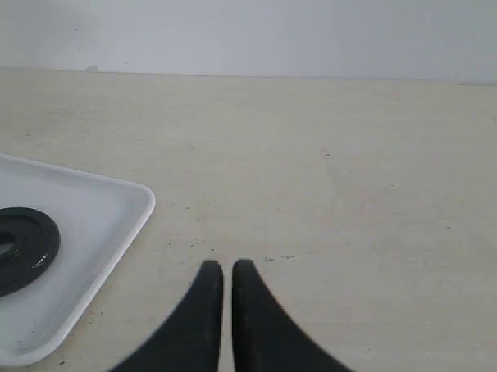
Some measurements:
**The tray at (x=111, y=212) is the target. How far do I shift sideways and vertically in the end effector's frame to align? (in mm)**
116 left; 96 down

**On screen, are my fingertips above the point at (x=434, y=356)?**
yes

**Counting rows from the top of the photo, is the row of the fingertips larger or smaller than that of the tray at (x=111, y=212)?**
larger

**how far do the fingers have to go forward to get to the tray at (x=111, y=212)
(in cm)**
26.0

